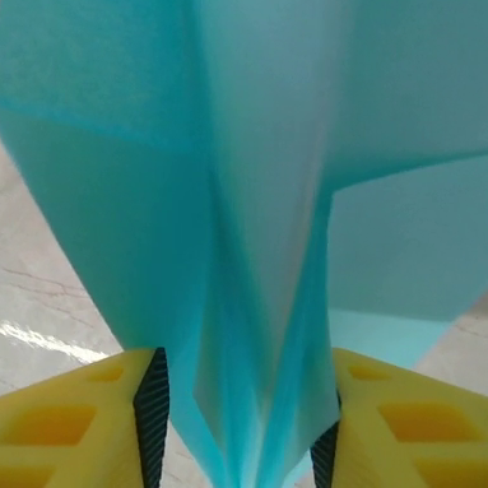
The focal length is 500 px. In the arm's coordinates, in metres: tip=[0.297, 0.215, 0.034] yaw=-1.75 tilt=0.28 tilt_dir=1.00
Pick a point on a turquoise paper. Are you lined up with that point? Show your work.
Turquoise paper: at (291, 106)
Where the gripper would land: (252, 327)
Error right in the picture ≈ 0.007 m
Error up in the picture ≈ 0.046 m
Picture right, in the arm's axes = (cos(yaw), sin(yaw)) = (cos(-1.75), sin(-1.75)) = (-0.178, -0.984)
Picture up, in the arm's axes = (-sin(yaw), cos(yaw)) = (0.984, -0.178)
Move = error right * picture right + error up * picture up = 0.007 * (-0.178, -0.984) + 0.046 * (0.984, -0.178) = (0.044, -0.015) m
Target = tip + move = (0.297, 0.215) + (0.044, -0.015) = (0.341, 0.200) m
Length of the move = sqrt(0.044^2 + (-0.015)^2) = 0.046 m
Lined up (within 0.02 m)? 0.046 >= 0.02, so no
